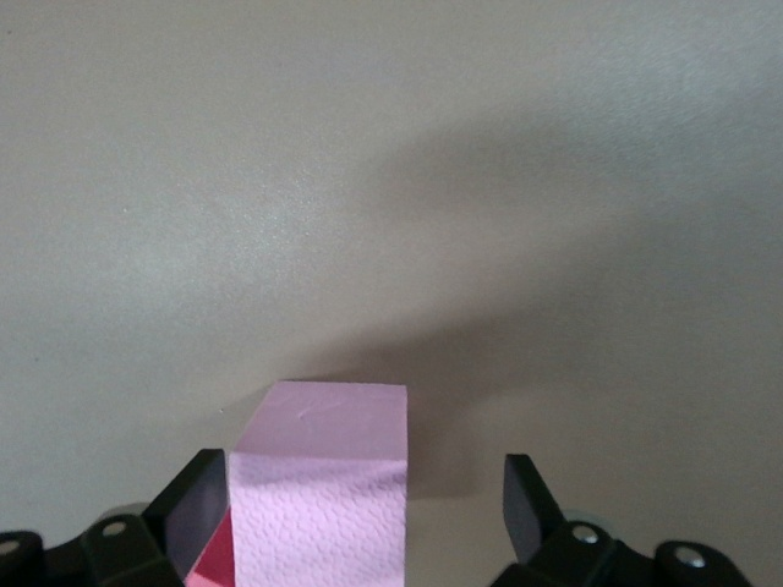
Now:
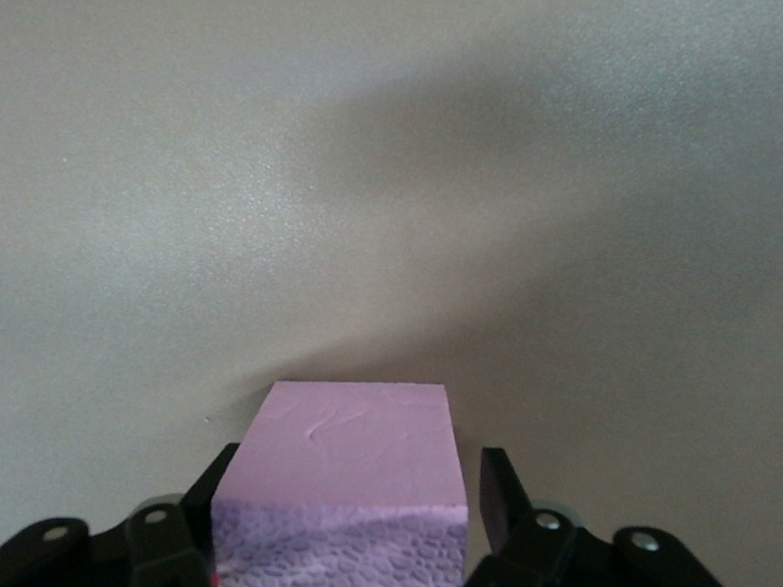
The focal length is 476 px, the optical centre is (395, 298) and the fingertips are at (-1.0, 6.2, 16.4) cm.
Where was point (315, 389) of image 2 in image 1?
[306, 386]
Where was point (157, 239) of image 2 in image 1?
[189, 269]
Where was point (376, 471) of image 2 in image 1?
[346, 439]
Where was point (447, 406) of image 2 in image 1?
[405, 399]
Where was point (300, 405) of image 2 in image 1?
[294, 397]
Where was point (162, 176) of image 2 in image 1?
[195, 223]
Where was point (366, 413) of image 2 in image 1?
[343, 403]
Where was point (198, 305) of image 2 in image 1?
[219, 320]
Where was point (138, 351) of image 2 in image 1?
[171, 355]
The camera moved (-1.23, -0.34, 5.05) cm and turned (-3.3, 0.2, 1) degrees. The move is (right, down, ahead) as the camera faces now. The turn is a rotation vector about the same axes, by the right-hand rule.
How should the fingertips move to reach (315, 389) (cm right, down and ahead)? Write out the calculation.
Match in image 1: (306, 386)
Lens distortion: small
Without the rotation = (306, 386) rotated by (3.3, -0.2, -1) degrees = (306, 359)
Disparity in y = 359 − 389 = -30 px
Pixels from centre = 359 − 298 = 61 px
Depth = (focal length × move down − pixels from centre × move ahead) ÷ disparity = (476 × (-0.34) − 61 × 5.05) ÷ (-30) = (-161.84 − 308.05) ÷ (-30) = -469.89 ÷ (-30) = 15.7 cm
Right of the camera = (x − centre x) × depth ÷ focal length = (315 − 395) × 15.7 ÷ 476 = -2.6 cm
Down from the camera = (y − centre y) × depth ÷ focal length = (389 − 298) × 15.7 ÷ 476 = 3.0 cm
Offset = (right, down, depth) − fingertips = (-2.6, 3.0, 15.7) − (-1.0, 6.2, 16.4) = (-1.6, -3.2, -0.7) cm
Is that point where the fingertips would close? no
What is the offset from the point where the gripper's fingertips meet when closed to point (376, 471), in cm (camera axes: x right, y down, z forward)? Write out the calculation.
Match in image 1: (346, 439)
Lens distortion: small
Without the rotation = (346, 439) rotated by (3.3, -0.2, -1) degrees = (347, 411)
Disparity in y = 411 − 471 = -60 px
Pixels from centre = 411 − 298 = 113 px
Depth = (focal length × move down − pixels from centre × move ahead) ÷ disparity = (476 × (-0.34) − 113 × 5.05) ÷ (-60) = (-161.84 − 570.65) ÷ (-60) = -732.49 ÷ (-60) = 12.2 cm
Right of the camera = (x − centre x) × depth ÷ focal length = (376 − 395) × 12.2 ÷ 476 = -0.5 cm
Down from the camera = (y − centre y) × depth ÷ focal length = (471 − 298) × 12.2 ÷ 476 = 4.4 cm
Offset = (right, down, depth) − fingertips = (-0.5, 4.4, 12.2) − (-1.0, 6.2, 16.4) = (0.5, -1.8, -4.2) cm
Is that point where the fingertips would close? no
